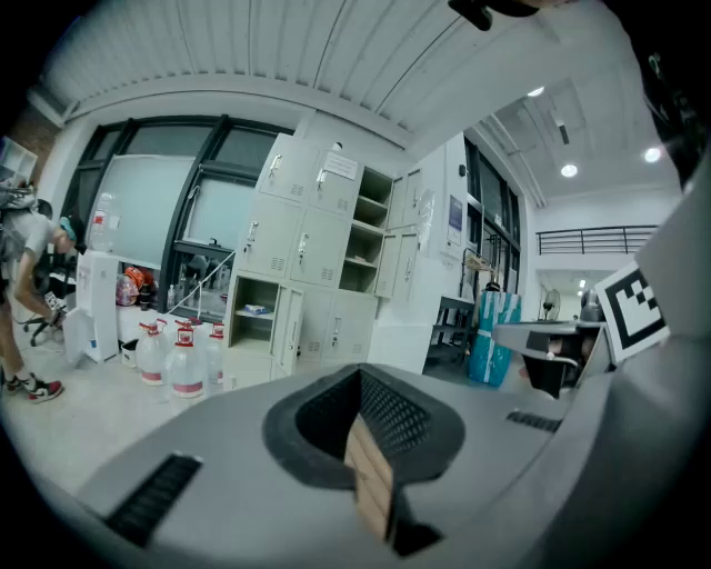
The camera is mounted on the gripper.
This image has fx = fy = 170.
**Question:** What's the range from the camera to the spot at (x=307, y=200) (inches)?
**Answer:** 36.6 in

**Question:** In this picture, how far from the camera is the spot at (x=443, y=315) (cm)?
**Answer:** 196.1 cm

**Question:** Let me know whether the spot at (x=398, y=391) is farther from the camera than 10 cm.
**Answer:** Nope

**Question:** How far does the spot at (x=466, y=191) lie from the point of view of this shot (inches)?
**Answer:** 84.5 in

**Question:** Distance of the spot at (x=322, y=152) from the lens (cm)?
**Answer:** 94.2 cm

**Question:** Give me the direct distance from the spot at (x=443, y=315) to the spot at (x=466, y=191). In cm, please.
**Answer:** 192.6 cm

